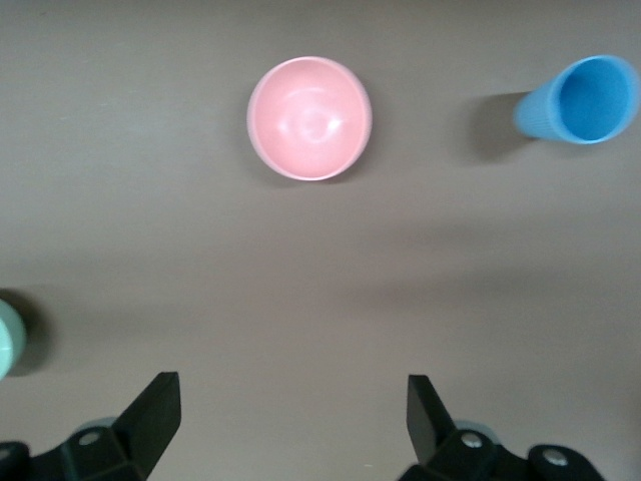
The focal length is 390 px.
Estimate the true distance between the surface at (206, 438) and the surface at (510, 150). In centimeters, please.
59 centimetres
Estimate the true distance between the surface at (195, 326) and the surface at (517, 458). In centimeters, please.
50 centimetres
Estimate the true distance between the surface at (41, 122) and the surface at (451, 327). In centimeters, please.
61 centimetres
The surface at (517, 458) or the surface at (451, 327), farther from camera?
The surface at (451, 327)
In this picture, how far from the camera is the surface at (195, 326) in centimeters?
55 centimetres
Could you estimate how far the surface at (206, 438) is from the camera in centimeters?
58 centimetres
